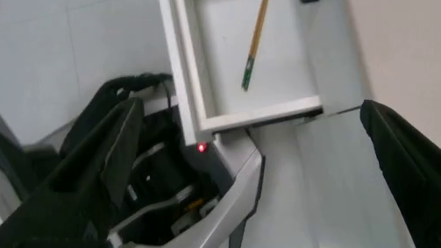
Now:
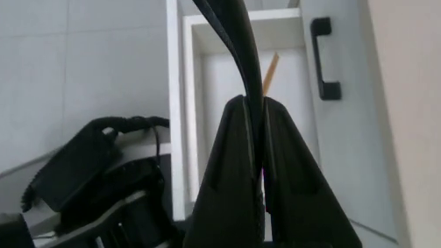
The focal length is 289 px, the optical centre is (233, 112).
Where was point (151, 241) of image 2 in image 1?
[176, 185]
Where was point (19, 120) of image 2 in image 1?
[41, 99]
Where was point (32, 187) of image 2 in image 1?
[63, 151]
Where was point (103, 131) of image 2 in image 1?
[117, 92]
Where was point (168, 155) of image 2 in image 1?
[177, 103]
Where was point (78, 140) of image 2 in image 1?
[95, 103]
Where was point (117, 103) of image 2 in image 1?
[127, 70]
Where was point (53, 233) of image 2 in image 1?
hidden
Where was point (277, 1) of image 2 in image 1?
out of view
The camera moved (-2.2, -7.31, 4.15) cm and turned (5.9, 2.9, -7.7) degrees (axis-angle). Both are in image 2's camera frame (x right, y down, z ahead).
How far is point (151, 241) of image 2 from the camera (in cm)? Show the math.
Match in image 1: (176, 185)
Lens distortion: small
With the camera's turn undone = (176, 185) rotated by (-5.9, -2.9, 7.7) degrees = (147, 209)
Shift in y = 209 − 241 = -32 px
Pixels from centre = 209 − 112 = 97 px
Depth = (focal length × move down − pixels from centre × move ahead) / shift = (289 × (-7.31) − 97 × 4.15) / (-32) = (-2112.59 − 402.55) / (-32) = -2515.14 / (-32) = 78.6 cm
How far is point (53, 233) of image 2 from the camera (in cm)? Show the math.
Match in image 1: hidden, so can't triangulate
Depth by eye ≈ 77.7 cm
